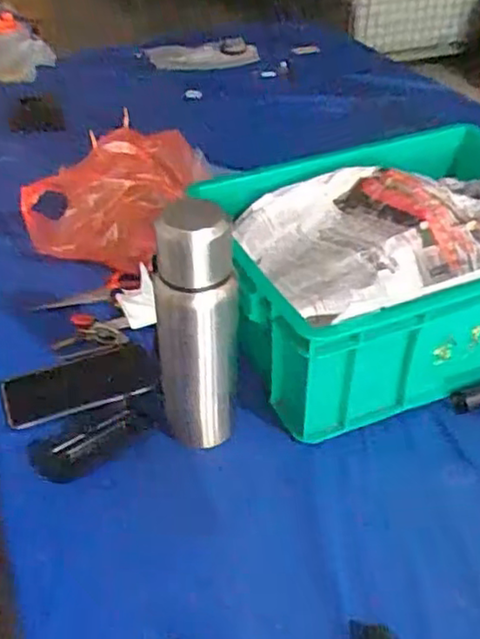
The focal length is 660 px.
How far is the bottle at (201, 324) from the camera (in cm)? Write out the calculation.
Opposite edges: (190, 197), (204, 449)
True size ≈ 23.1 cm
Size in pixels = sqrt((204 - 190)^2 + (449 - 197)^2) = 252 px
Distance = focal length * true size / size in pixels = 660 * 23.1 / 252 = 60.5 cm
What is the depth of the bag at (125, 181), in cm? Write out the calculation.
Opposite edges: (40, 254), (185, 137)
True size ≈ 25.6 cm
Size in pixels = sqrt((185 - 40)^2 + (254 - 137)^2) = 186 px
Distance = focal length * true size / size in pixels = 660 * 25.6 / 186 = 90.8 cm
